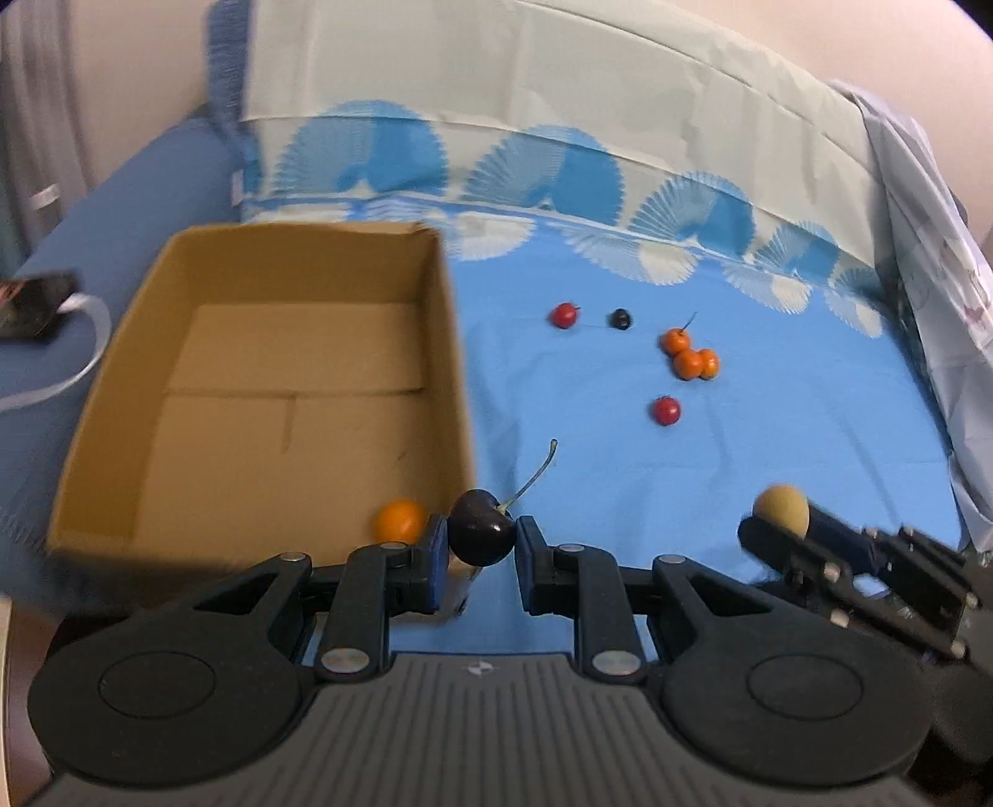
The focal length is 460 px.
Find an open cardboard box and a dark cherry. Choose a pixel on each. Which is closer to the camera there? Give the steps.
Open cardboard box: pixel (118, 398), depth ≈ 28.1 cm
Dark cherry: pixel (481, 528), depth ≈ 13.7 cm
Comparison: 13.7 < 28.1
Answer: dark cherry
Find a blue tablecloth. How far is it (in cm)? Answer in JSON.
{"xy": [776, 435], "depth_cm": 50.9}
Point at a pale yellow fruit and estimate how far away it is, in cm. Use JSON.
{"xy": [782, 508], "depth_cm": 16.3}
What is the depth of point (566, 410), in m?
0.479
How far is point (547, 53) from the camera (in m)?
0.516
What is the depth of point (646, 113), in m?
0.589
